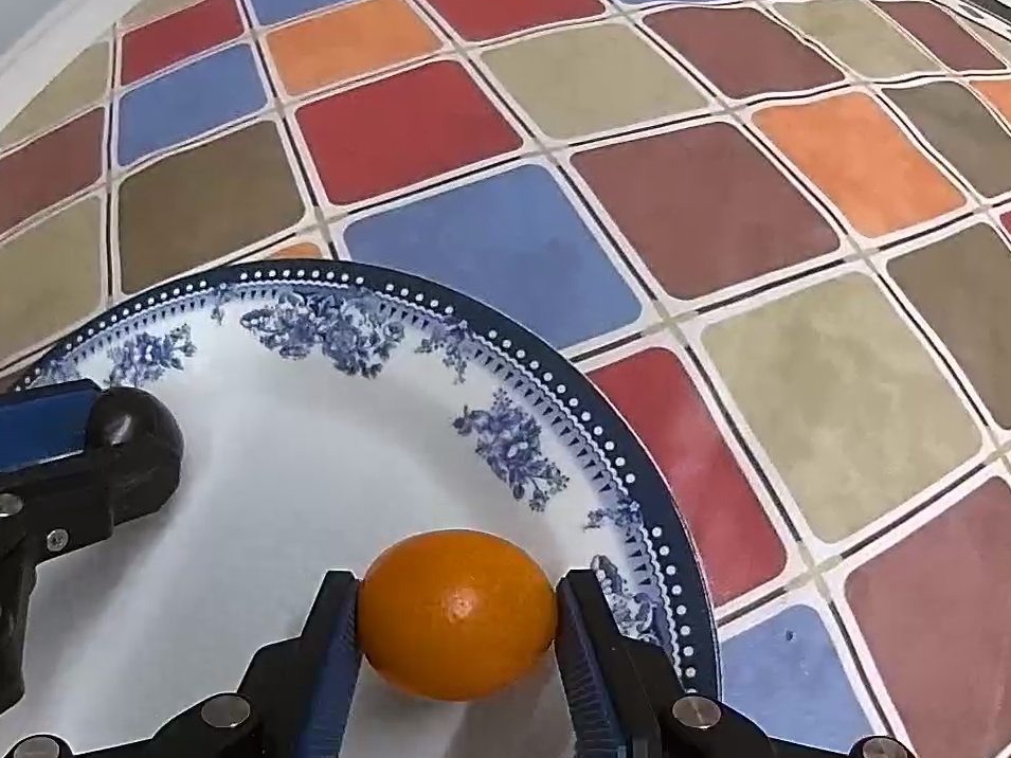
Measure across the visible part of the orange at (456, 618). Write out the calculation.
True size ≈ 3.0 cm
Edges: (456, 529), (456, 700)
Size in pixels = 700 − 529 = 171 px
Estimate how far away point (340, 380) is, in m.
0.161
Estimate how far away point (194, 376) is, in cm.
16.6
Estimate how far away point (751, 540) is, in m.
0.140
